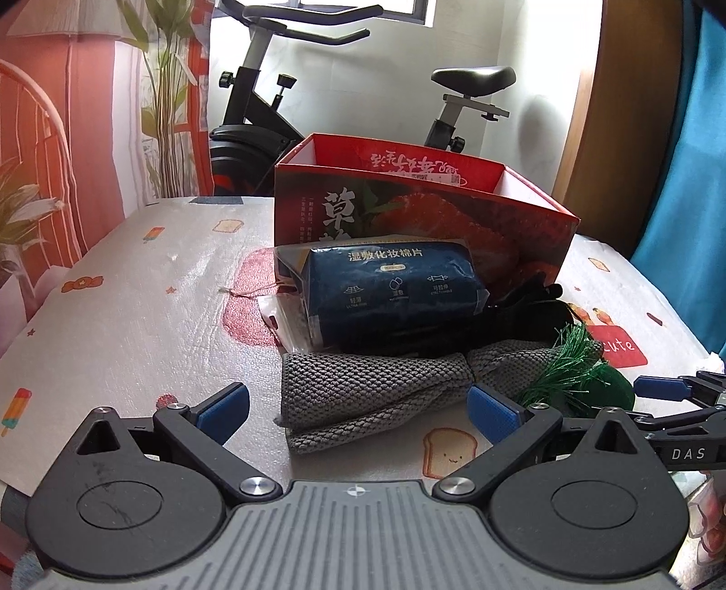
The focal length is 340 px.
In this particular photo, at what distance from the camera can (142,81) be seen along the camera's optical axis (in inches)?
15.80

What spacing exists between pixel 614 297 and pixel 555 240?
25.8 centimetres

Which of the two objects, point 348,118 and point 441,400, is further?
point 348,118

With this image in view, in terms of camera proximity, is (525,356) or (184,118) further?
(184,118)

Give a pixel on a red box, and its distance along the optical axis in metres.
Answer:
(422, 204), 0.289 metres

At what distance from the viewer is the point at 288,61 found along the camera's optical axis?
948 millimetres

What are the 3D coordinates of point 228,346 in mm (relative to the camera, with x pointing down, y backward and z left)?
(36, -275, 111)

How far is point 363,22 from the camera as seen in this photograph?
0.870 metres

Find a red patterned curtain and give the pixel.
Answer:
[54,136]

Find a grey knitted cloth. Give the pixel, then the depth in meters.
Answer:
(372, 389), 0.211 meters

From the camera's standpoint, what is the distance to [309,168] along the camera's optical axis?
0.274 metres

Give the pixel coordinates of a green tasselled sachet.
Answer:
[577, 373]

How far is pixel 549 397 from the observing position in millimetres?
240

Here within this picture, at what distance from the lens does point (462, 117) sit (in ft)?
3.583

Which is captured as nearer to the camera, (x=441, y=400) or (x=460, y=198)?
(x=441, y=400)

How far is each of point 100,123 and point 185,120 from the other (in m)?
0.298

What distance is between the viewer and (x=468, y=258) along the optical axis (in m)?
0.270

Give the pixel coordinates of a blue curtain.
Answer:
[680,180]

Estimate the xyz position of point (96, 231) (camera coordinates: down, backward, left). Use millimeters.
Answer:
(-110, -390, 392)

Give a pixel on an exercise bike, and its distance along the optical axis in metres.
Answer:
(266,115), 0.827 metres

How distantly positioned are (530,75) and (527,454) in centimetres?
111.3

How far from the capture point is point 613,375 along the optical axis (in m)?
0.214

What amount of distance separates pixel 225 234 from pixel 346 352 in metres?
0.293
